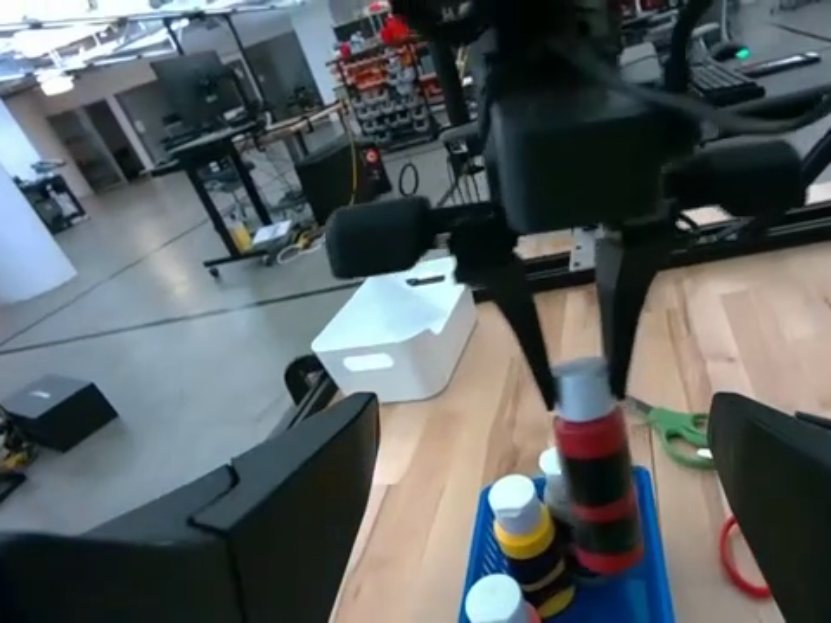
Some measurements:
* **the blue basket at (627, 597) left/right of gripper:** right
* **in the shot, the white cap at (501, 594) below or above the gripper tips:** below
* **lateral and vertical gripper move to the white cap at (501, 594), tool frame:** 0.8 centimetres to the left / 15.5 centimetres down
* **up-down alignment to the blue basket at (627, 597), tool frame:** 22.8 centimetres down
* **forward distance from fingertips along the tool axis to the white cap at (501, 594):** 10.4 centimetres
